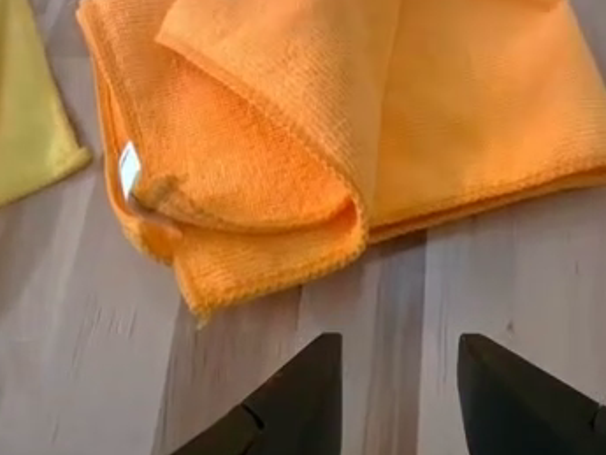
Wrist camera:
[request] What vertical correction in the tool frame aligns the tool tip with the small white tag seen at (x=130, y=166)?
a. up 2 centimeters b. down 2 centimeters
[reply] a. up 2 centimeters
[request] Operator check: the small white tag seen at (x=130, y=166) left or right of TCP?
a. left b. right
[reply] a. left
[request] How far should I advance the hand so its fingertips are level with the small white tag seen at (x=130, y=166)?
a. 6 centimeters b. 10 centimeters
[reply] b. 10 centimeters
